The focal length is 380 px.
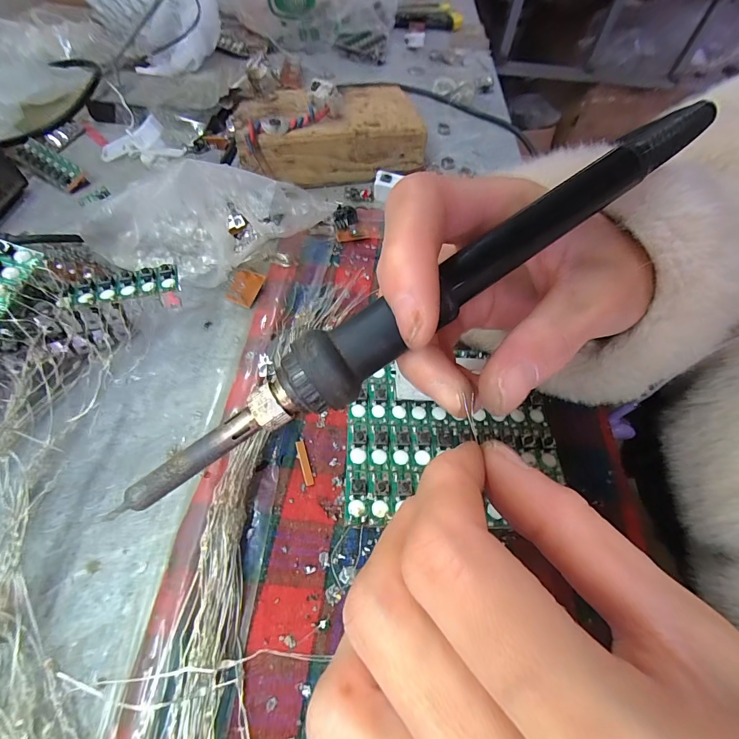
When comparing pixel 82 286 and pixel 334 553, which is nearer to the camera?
pixel 334 553

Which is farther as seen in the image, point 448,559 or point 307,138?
point 307,138

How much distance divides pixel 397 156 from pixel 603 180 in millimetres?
233

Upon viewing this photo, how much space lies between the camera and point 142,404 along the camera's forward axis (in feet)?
0.63

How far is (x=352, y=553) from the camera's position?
0.16m

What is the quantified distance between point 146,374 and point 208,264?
0.09 metres

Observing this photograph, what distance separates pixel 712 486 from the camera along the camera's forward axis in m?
0.16

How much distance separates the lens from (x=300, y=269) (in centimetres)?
24.5

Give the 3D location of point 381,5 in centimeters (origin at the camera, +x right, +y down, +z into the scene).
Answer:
(1.5, -45.4, 47.3)

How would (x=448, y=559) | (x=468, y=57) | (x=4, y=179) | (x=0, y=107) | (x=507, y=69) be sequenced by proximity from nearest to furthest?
(x=448, y=559)
(x=4, y=179)
(x=0, y=107)
(x=468, y=57)
(x=507, y=69)

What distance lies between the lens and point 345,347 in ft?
0.34

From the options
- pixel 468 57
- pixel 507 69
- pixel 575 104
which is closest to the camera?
pixel 468 57

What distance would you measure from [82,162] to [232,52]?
0.843 ft

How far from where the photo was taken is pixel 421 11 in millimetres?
551

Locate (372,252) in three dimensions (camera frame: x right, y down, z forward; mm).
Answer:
(2, -81, 263)

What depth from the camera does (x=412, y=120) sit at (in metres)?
0.30

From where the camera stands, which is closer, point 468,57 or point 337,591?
point 337,591

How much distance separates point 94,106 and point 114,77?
0.05 m

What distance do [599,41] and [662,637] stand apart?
6.093 feet

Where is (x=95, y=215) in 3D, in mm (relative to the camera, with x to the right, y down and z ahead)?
(-183, -103, 254)

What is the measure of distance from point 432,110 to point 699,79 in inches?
72.98

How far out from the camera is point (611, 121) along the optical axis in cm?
148.5

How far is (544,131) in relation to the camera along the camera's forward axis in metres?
1.48
